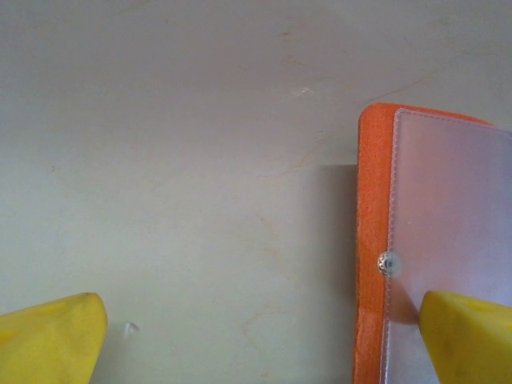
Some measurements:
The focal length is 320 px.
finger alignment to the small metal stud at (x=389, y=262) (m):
0.040 to the right, 0.010 up
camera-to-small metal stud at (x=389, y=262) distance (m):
0.097
